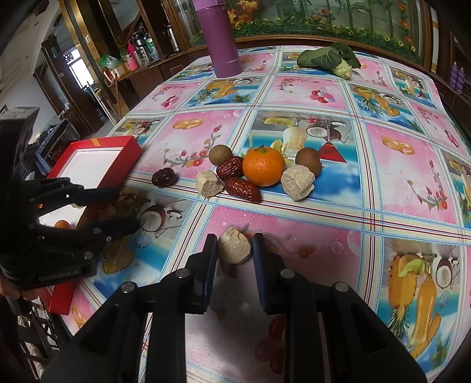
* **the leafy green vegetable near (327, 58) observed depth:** 25.2 centimeters
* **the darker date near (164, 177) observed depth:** 17.4 centimeters
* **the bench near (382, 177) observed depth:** 13.0 centimeters
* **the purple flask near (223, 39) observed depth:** 26.8 centimeters
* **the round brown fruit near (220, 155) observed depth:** 16.7 centimeters
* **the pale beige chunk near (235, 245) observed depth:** 11.7 centimeters
